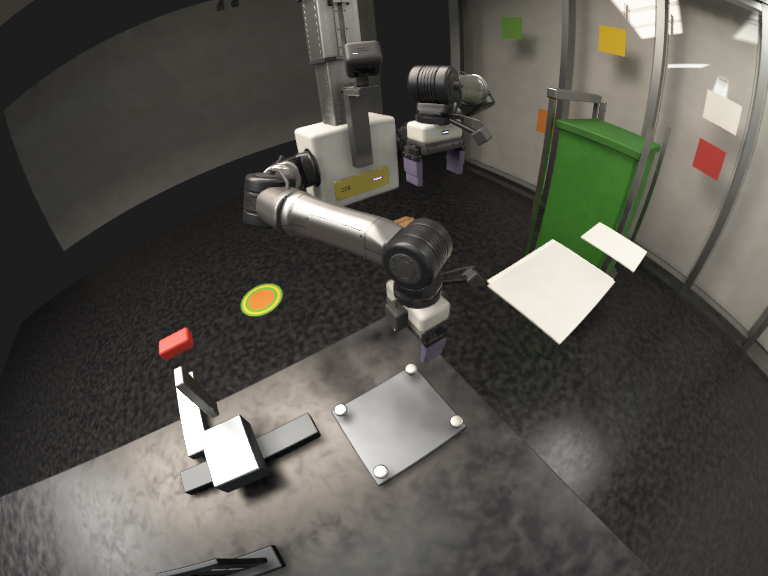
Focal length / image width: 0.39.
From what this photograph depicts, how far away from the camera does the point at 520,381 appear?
1545 mm

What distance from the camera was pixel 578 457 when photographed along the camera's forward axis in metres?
1.154

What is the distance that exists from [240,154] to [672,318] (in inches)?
289.51

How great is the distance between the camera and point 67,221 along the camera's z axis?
143.82 inches

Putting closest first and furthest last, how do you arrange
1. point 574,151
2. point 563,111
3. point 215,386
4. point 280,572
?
point 280,572
point 574,151
point 215,386
point 563,111

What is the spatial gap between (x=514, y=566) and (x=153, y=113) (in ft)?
22.968

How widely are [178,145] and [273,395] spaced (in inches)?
250.34

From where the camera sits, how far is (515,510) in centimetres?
38.2

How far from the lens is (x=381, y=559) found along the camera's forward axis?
0.346 meters

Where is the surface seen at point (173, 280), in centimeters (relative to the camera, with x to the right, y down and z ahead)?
(-213.6, -7.6, 251.7)

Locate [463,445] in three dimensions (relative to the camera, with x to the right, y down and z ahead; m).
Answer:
(0.147, 0.292, 0.489)

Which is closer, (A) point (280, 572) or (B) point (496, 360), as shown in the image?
(A) point (280, 572)

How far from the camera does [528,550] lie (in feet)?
1.056

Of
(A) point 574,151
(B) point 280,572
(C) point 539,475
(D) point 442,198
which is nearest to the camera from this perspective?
(B) point 280,572

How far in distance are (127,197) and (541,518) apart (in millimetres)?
7273

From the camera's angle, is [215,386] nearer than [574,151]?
No

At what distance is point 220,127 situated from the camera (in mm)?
4865

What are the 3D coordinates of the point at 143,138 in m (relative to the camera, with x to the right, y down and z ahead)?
(-4.719, -2.934, 4.004)

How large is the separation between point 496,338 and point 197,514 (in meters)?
1.772

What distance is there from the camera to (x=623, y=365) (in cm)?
148.7

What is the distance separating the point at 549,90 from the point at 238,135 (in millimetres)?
6030

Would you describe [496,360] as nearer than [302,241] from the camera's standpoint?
Yes

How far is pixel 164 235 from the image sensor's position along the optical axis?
329.5cm
